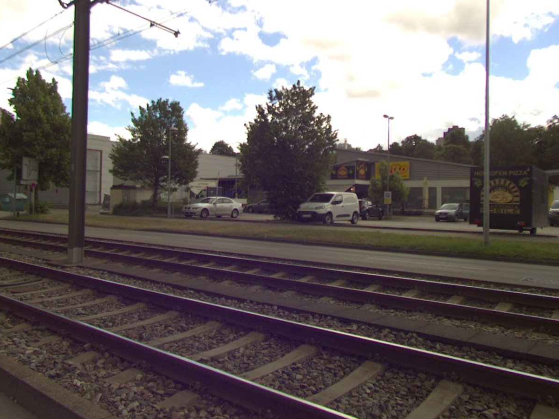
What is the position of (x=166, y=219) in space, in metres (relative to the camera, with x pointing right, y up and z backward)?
(-7.83, -0.65, -31.71)

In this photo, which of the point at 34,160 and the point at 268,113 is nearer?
the point at 268,113

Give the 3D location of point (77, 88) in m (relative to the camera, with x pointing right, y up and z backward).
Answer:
(-4.23, 2.45, -9.32)

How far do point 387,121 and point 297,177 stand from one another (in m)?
17.2

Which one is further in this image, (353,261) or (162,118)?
(162,118)

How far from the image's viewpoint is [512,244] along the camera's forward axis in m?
15.2

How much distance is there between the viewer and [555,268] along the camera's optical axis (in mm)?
12460

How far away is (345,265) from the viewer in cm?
1088

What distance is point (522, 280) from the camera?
936 centimetres

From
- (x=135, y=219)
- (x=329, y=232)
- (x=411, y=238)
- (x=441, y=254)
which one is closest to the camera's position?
(x=441, y=254)

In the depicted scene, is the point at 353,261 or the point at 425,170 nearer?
the point at 353,261

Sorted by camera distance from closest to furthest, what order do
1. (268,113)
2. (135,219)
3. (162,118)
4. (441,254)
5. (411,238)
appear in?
(441,254)
(411,238)
(268,113)
(135,219)
(162,118)

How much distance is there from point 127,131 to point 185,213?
9.08 metres

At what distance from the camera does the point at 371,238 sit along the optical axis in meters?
17.8

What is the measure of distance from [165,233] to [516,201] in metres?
15.8

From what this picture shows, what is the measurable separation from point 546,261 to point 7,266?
13.5m

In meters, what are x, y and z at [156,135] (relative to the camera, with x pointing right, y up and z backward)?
(-9.11, 5.28, -33.40)

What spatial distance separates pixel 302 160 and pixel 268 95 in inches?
175

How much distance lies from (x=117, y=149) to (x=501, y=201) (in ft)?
83.2

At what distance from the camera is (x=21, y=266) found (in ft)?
28.6

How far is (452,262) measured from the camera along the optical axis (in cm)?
1281

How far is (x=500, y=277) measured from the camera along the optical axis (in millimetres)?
9778

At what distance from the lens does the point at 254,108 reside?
26.9m
